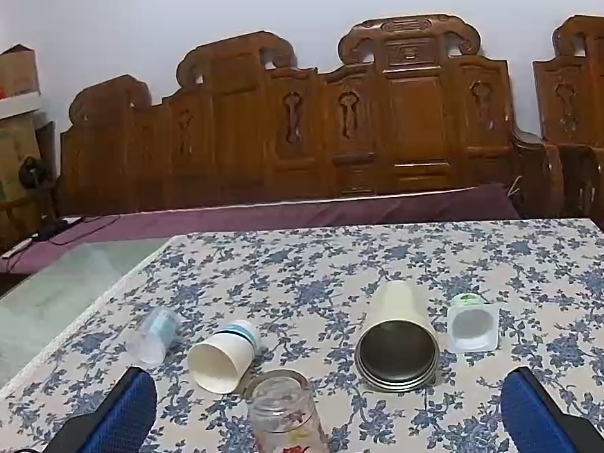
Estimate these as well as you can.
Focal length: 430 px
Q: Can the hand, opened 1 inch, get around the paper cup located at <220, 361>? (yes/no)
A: No.
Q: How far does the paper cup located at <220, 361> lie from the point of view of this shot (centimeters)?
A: 46.6
